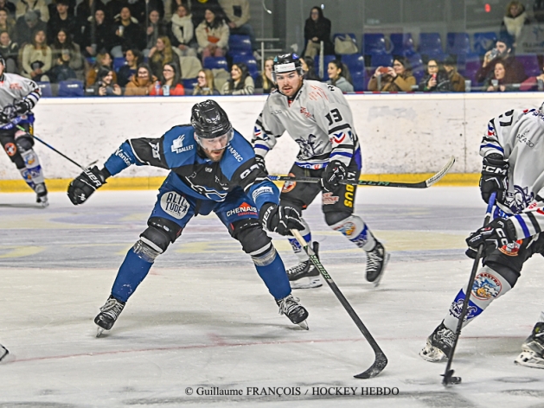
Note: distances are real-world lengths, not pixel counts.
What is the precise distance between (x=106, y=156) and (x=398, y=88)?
3105mm

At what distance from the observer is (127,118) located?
61.7 ft

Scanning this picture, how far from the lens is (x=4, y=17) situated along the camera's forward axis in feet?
63.8

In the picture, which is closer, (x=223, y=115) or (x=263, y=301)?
(x=223, y=115)

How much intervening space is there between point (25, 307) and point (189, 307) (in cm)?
73

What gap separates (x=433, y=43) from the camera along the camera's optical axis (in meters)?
19.5

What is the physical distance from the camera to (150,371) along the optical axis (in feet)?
20.6

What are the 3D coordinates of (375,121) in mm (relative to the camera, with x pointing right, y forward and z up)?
(1043, 18927, 830)

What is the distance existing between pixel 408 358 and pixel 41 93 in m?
11.7

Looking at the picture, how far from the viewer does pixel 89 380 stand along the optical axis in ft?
19.8

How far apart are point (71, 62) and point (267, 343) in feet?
41.2

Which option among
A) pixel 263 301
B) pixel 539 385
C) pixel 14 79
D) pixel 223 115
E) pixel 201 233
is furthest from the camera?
pixel 14 79

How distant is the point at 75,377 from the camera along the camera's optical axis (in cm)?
612

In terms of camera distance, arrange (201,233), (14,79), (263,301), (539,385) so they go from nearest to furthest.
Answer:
1. (539,385)
2. (263,301)
3. (201,233)
4. (14,79)

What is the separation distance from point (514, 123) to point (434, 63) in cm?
1257

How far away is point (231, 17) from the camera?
1977 centimetres

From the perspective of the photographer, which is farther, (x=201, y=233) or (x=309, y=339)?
(x=201, y=233)

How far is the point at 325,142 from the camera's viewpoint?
9.60m

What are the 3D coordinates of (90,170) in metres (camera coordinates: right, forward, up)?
(-0.71, 7.34, 0.13)

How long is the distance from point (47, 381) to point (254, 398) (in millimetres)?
763

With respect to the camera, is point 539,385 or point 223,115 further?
point 223,115

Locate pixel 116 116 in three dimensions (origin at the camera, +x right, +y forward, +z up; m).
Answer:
(-1.55, 18.77, 0.87)

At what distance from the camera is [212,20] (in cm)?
1987
